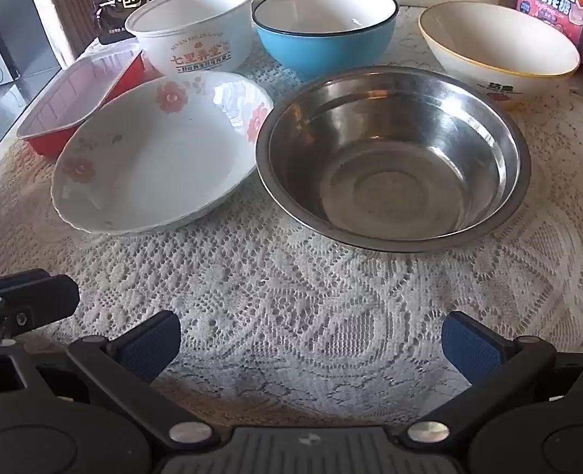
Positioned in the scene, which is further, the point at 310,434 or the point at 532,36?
the point at 532,36

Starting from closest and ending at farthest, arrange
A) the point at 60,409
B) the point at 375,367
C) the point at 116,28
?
the point at 60,409 → the point at 375,367 → the point at 116,28

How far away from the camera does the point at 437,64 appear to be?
1.261 ft

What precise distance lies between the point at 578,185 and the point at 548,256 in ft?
0.266

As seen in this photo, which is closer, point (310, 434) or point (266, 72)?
point (310, 434)

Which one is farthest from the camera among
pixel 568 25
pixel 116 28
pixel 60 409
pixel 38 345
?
pixel 116 28

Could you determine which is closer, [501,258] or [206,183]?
[501,258]

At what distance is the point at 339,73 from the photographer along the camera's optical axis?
11.32 inches

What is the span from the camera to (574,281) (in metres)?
0.219

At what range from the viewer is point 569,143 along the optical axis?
28.9 cm

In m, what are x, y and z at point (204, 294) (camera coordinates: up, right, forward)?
(-0.037, -0.056, 0.255)

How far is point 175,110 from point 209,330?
0.724ft

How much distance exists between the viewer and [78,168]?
31.2cm

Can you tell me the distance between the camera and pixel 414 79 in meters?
0.278

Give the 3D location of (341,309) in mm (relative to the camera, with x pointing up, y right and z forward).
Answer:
(-43, 29, 237)

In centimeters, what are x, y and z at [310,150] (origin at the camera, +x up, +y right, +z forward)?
(6.3, 1.4, 29.1)

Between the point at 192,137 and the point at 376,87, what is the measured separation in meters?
0.163

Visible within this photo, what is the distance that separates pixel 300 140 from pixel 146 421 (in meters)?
0.245

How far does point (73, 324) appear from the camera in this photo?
0.248m

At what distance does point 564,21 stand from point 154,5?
1.624 feet

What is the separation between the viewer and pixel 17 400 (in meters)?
0.057

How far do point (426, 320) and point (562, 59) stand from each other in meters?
0.278

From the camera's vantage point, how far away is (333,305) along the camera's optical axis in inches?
9.42
